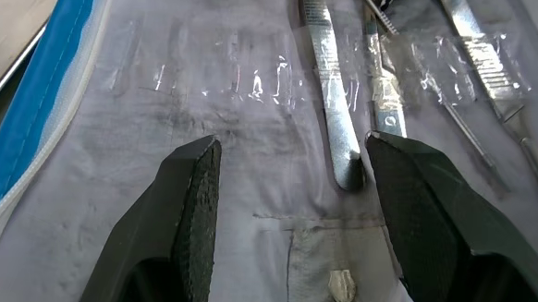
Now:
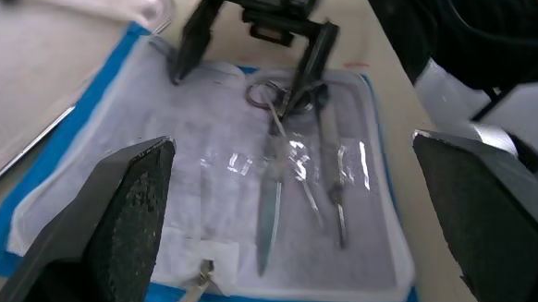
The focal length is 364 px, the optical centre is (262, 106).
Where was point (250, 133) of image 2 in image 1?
[341, 36]
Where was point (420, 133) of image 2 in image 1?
on the gripper
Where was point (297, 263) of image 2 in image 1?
hidden
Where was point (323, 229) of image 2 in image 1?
[509, 184]
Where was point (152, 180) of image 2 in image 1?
on the gripper
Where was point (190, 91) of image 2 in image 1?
out of view
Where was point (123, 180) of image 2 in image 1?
on the gripper
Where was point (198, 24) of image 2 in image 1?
out of view
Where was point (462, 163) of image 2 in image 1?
on the gripper
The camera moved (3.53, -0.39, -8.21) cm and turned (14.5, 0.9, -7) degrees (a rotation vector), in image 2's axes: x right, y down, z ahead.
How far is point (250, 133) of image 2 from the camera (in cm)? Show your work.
Match in image 1: (341, 36)
Lens distortion: small
Without the rotation = (341, 36) rotated by (-14.5, -0.9, 7) degrees = (336, 138)
Shift in x = 336 − 250 = 86 px
Pixels from centre = 336 − 262 = 74 px
Depth = (focal length × move right − pixels from centre × move ahead) / shift = (364 × 3.53 − 74 × (-8.21)) / 86 = (1284.92 − (-607.54)) / 86 = 1892.46 / 86 = 22.0 cm
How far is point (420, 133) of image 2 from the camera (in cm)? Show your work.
Match in image 1: it moves with the camera, so can't triangulate
Estimated depth ≈ 9.7 cm
